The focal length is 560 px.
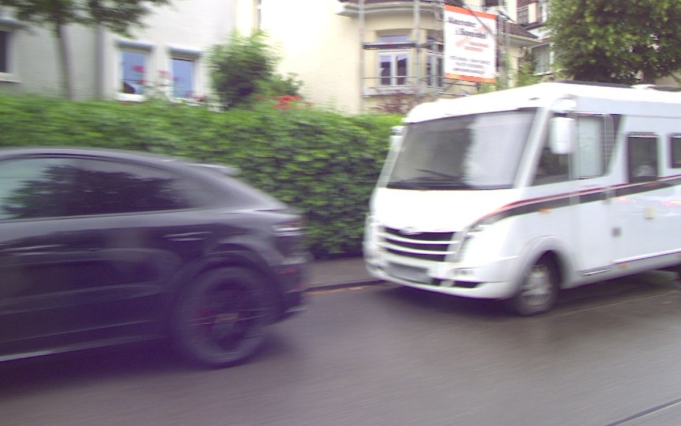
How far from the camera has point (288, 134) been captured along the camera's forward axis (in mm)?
8957

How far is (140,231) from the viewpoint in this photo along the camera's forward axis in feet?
13.0

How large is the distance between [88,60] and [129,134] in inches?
175

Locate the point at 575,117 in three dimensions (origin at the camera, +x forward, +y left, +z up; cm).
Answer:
(665, -266, 105)

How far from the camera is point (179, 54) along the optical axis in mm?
12566

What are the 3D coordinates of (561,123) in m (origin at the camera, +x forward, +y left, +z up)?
(6.07, -2.29, 0.90)

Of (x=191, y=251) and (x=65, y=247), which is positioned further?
(x=191, y=251)

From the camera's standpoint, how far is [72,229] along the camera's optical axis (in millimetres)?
3667

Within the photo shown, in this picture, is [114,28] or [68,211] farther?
[114,28]

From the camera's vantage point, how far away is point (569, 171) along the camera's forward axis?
6.57 metres

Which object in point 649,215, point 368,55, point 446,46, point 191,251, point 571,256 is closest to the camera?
point 191,251

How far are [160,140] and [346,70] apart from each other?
10743 millimetres

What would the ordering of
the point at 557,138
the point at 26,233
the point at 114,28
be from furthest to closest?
the point at 114,28, the point at 557,138, the point at 26,233

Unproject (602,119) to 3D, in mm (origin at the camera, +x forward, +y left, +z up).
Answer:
(6928, -3084, 1081)

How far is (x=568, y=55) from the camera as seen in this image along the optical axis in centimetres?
2345

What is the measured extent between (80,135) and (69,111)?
1.11ft

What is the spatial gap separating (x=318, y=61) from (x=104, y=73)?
903 centimetres

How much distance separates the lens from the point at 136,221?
3.99 metres

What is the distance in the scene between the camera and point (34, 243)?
3499mm

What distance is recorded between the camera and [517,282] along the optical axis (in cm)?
617

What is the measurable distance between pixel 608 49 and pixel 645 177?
16.8 metres

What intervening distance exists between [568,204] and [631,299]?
1.59 metres

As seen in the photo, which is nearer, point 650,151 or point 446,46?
point 650,151
